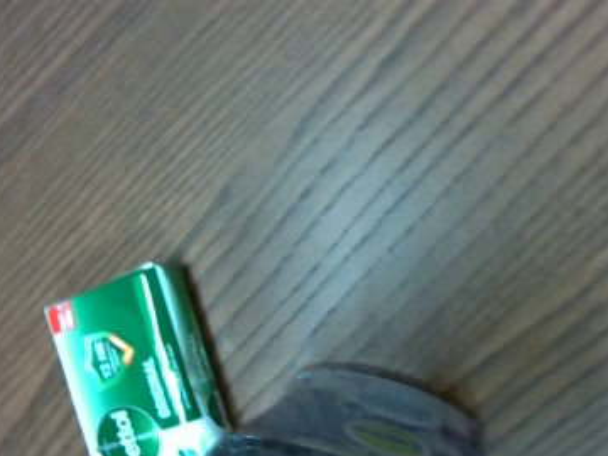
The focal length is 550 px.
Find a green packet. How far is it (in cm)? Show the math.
Pixel: (125, 326)
Edge pixels: (75, 404), (208, 363)
Size in pixels = √((208 − 75)² + (404 − 363)²) = 139 px
True size ≈ 5.6 cm
Depth = focal length × true size ÷ size in pixels = 550 × 5.6 ÷ 139 = 22.2 cm
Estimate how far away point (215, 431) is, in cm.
21.4
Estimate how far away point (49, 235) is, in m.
0.245
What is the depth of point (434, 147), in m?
0.214
